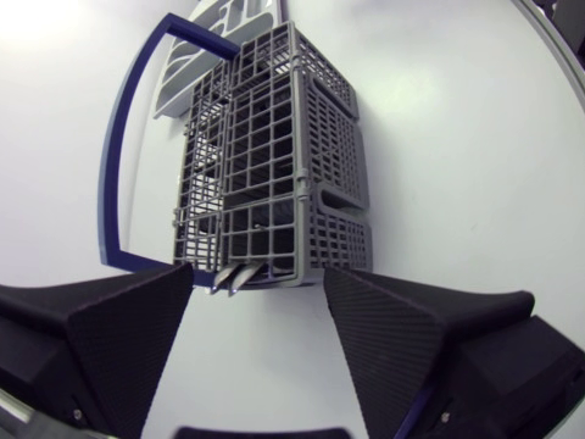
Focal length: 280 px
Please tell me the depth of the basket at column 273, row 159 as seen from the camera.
From the lens, the basket at column 273, row 159 is about 7.1 inches away.
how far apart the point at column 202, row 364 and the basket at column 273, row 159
The Euclidean distance from the point at column 202, row 364 to the basket at column 273, row 159 measures 13.8 inches.
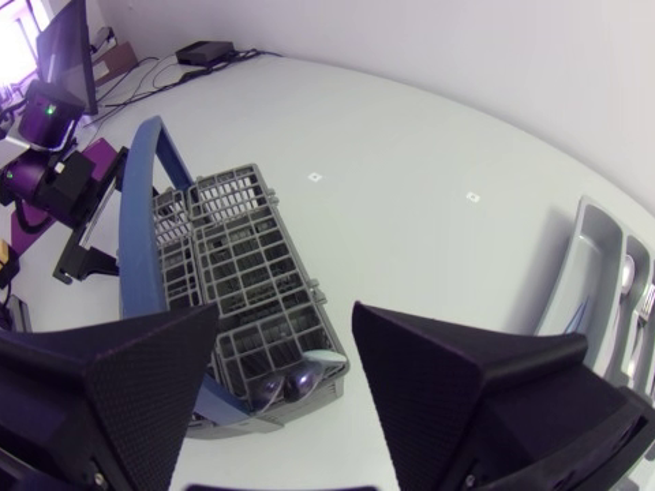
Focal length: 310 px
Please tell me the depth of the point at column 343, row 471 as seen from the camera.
From the lens, the point at column 343, row 471 is about 8.8 inches away.
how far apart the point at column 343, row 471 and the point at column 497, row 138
The Euclidean distance from the point at column 343, row 471 to the point at column 497, row 138 measures 22.1 inches.
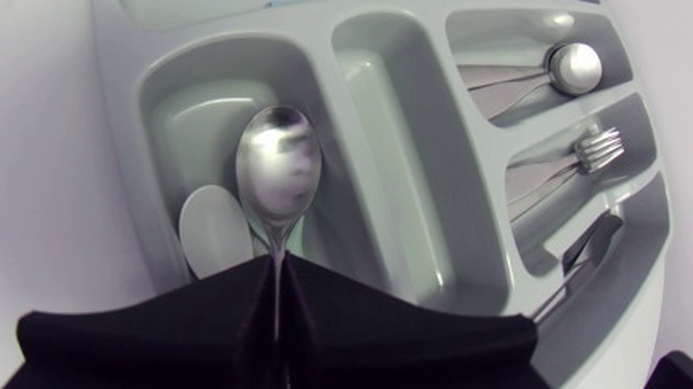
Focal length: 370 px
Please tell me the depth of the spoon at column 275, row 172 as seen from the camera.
From the lens, the spoon at column 275, row 172 is about 4.4 inches away.
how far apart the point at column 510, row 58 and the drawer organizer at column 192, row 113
The Euclidean distance from the point at column 510, row 58 to the drawer organizer at column 192, row 113 measures 8.1 inches.
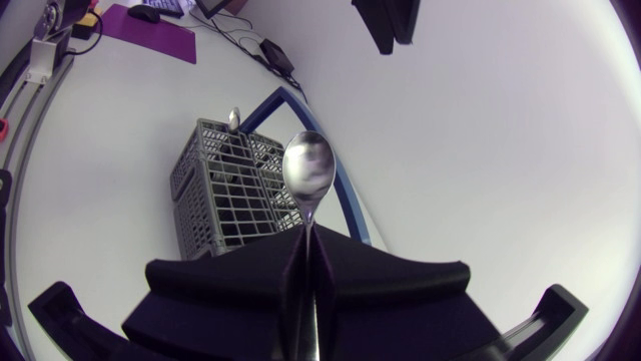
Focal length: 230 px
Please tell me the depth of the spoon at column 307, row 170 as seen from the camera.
From the lens, the spoon at column 307, row 170 is about 4.6 inches away.
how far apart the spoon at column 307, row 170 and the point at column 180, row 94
The Euclidean distance from the spoon at column 307, row 170 to the point at column 180, row 94 measures 17.6 inches.
